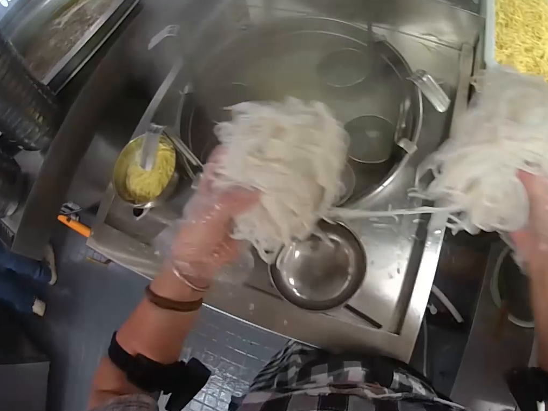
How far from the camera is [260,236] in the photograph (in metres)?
0.299

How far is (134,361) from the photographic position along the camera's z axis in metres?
0.297

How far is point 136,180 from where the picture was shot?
654mm

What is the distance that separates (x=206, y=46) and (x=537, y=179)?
75.9 cm

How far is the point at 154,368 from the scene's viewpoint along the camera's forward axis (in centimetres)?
30.4

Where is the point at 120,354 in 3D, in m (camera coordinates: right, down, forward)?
(-0.168, 0.150, 0.297)

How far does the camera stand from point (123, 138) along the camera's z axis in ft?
3.496

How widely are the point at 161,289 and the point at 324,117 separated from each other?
21.8 cm

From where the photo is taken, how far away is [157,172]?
2.112 feet

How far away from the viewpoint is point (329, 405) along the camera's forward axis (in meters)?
0.222

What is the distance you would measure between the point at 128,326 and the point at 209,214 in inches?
6.04

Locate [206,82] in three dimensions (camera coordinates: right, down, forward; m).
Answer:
(-0.164, -0.279, 0.721)

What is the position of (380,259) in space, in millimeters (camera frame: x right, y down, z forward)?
(187, 96, 563)

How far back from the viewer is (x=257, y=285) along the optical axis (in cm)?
54.5

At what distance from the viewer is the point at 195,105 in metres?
0.700
